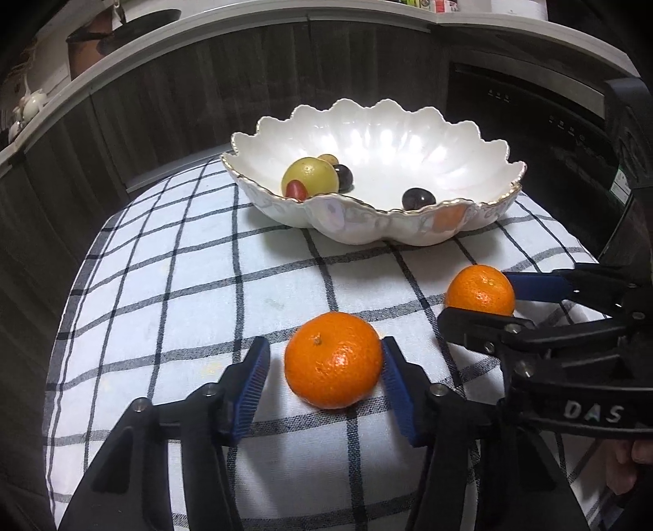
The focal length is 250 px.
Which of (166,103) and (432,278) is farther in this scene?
(166,103)

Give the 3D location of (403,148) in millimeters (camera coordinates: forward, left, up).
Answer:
(287, -106, 171)

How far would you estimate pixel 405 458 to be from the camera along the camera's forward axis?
0.304 ft

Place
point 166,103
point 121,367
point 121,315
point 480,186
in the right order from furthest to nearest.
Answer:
point 166,103, point 480,186, point 121,315, point 121,367

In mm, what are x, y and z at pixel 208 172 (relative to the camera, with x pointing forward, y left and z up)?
(313, 167, 153)

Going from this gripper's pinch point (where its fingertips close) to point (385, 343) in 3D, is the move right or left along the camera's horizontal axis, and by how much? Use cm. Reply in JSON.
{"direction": "right", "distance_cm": 2.9}

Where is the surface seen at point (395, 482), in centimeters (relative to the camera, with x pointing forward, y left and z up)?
(8.5, -3.4, -9.6)

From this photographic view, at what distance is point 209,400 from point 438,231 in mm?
144

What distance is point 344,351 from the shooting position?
10.0 centimetres

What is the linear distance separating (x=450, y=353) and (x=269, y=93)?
25.92 inches

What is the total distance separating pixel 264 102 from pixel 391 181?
1.584 feet

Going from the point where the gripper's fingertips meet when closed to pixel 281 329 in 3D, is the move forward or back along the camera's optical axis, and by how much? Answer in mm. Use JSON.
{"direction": "forward", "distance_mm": 19}

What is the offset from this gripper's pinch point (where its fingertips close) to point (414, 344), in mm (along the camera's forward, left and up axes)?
(4, -52, -4)

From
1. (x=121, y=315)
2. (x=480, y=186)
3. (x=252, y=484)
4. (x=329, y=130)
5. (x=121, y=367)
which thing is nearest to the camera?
(x=252, y=484)

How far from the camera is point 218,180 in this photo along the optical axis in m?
0.291

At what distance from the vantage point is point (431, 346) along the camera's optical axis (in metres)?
0.132

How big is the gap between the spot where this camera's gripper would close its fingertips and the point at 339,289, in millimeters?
46

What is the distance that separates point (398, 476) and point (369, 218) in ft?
0.427

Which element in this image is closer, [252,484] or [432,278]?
[252,484]

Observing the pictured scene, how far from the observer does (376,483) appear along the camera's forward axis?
3.37 inches

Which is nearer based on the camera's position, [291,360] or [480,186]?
[291,360]

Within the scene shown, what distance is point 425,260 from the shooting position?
0.583ft

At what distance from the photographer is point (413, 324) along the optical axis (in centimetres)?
14.3

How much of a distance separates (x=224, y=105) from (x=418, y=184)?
0.538 meters

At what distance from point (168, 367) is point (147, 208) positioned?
0.809ft

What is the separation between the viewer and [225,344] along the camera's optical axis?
0.468 feet

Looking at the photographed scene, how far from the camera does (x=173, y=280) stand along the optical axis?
18.0 centimetres
